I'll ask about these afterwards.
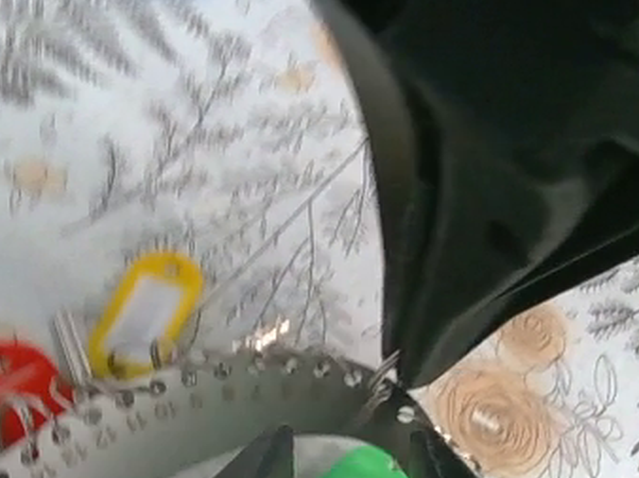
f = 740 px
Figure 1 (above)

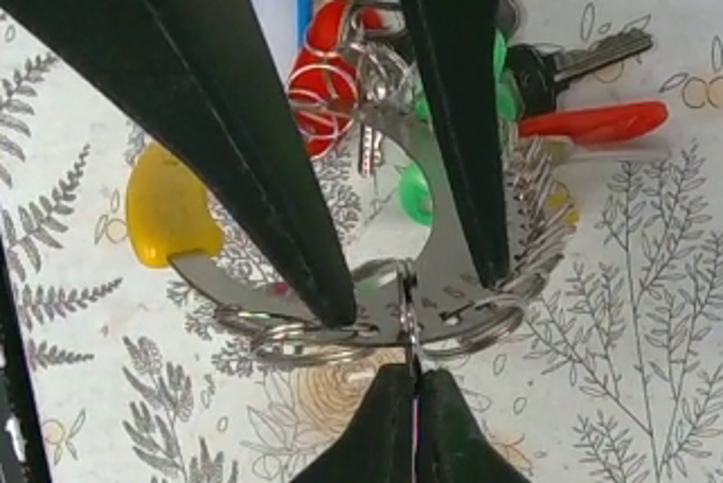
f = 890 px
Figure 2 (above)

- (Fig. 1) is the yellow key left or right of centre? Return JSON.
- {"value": "left"}
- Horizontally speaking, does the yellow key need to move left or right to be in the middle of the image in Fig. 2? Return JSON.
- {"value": "right"}
